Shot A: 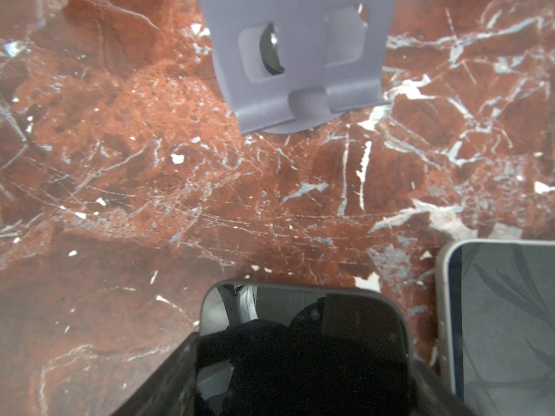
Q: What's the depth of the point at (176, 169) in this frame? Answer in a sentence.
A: Its depth is about 4.7 inches.
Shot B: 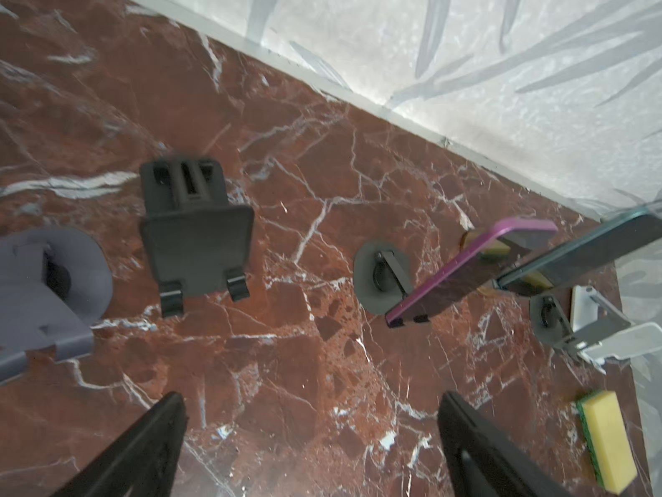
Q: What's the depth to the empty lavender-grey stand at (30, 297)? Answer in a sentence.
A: The empty lavender-grey stand at (30, 297) sits about 5.4 inches away.
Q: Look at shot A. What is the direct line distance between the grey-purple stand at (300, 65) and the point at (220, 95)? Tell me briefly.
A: About 2.3 inches apart.
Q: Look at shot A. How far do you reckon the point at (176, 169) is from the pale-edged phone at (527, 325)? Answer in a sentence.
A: It's about 6.3 inches.
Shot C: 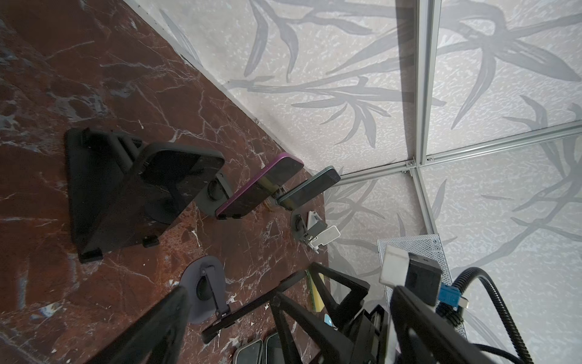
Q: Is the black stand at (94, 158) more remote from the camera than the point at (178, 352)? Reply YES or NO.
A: YES.
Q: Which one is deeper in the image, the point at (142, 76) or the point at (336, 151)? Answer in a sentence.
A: The point at (336, 151) lies farther out.
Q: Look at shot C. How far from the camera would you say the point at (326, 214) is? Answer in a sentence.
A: That's 36.1 inches.
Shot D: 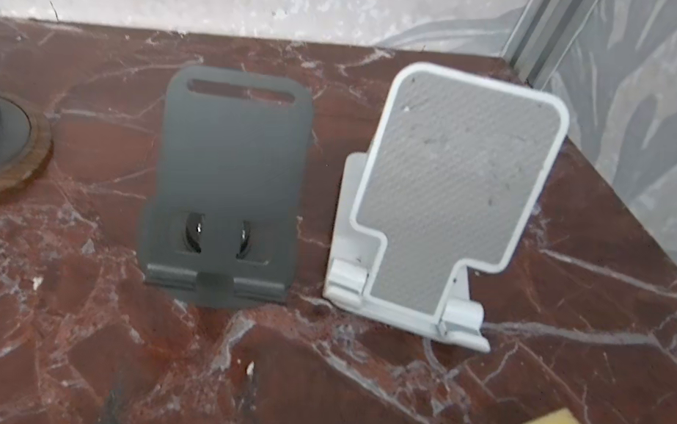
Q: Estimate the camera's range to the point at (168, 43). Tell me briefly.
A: Roughly 14.4 inches from the viewpoint.
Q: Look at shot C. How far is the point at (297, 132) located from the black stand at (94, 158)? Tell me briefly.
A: About 19.3 inches, straight-line.
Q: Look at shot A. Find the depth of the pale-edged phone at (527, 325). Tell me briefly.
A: Approximately 3.3 inches.
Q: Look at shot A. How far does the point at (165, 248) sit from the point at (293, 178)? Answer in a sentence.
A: The distance is about 2.7 inches.
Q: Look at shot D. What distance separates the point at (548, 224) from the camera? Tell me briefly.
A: Estimated at 13.0 inches.
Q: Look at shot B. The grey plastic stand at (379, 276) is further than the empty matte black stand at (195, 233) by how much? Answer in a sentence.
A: The grey plastic stand at (379, 276) is farther by 6.3 inches.
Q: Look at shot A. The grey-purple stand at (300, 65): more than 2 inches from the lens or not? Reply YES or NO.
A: YES.
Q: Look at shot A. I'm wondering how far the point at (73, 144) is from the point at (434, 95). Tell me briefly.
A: About 7.4 inches apart.
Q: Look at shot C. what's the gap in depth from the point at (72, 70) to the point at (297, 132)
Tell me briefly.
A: About 16.2 inches.
